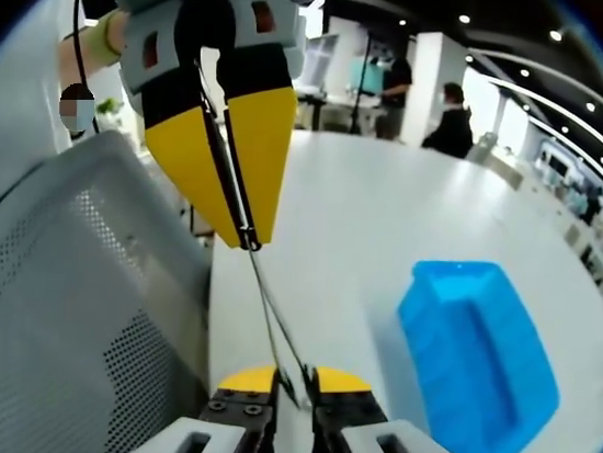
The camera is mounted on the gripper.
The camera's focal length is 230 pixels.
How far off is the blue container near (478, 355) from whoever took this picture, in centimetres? 14.7
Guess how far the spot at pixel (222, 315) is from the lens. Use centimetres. 17.1
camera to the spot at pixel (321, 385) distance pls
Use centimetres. 7.7
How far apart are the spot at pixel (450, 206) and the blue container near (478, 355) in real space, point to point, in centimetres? 32.3
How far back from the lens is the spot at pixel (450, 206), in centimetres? 39.7
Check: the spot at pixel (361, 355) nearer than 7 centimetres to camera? No.
